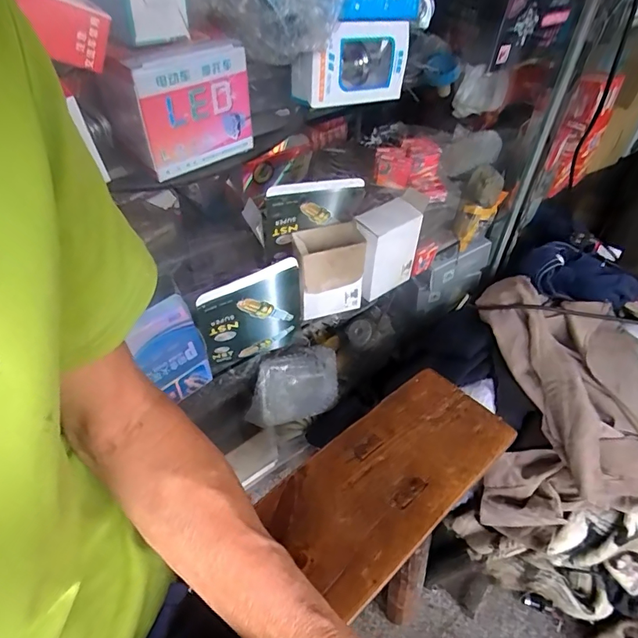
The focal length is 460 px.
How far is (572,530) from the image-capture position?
67.9 cm

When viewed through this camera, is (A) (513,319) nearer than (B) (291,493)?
No

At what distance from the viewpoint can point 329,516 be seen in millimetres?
491

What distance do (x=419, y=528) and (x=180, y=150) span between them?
0.431m

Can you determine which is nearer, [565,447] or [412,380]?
[412,380]

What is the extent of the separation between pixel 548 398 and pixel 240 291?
0.518 m

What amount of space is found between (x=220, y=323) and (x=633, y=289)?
2.755 feet

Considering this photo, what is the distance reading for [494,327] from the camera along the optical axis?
2.557ft

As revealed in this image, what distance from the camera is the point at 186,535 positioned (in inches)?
10.85

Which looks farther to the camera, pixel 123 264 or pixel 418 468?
pixel 418 468

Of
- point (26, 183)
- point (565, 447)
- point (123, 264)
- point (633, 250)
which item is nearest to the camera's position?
point (26, 183)

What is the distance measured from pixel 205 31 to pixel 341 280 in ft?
1.152

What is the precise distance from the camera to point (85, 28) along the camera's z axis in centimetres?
28.3

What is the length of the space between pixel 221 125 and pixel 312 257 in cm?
23.5

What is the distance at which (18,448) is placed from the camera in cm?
18.5

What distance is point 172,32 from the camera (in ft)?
1.126

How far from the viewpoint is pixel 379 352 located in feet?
2.820

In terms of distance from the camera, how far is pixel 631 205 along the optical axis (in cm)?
108.4

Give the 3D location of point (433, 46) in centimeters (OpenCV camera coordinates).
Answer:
(14.9, -35.6, 59.4)

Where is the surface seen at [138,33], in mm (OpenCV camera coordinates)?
(-130, -205, 328)

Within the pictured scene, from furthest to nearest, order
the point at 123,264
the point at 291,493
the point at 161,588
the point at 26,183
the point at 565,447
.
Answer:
the point at 565,447, the point at 291,493, the point at 161,588, the point at 123,264, the point at 26,183

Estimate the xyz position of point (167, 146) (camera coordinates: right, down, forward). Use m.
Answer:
(-0.120, -0.136, 0.359)

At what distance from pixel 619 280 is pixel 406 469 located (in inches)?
25.54
